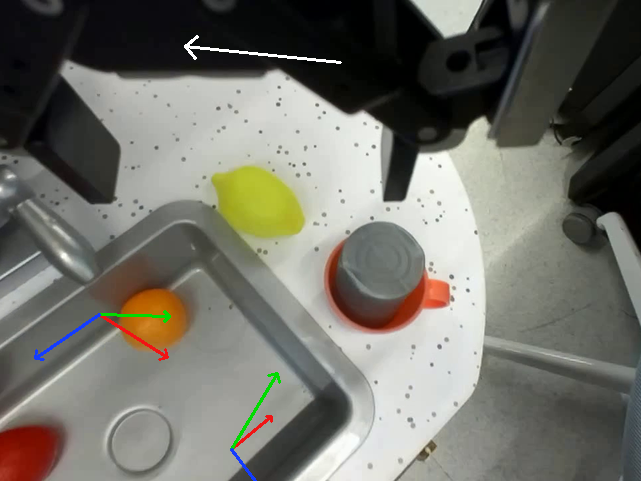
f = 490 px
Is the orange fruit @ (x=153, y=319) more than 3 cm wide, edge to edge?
yep
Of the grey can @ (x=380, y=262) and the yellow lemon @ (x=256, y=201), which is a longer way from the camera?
the yellow lemon
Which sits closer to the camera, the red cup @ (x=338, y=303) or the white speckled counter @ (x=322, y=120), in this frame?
the red cup
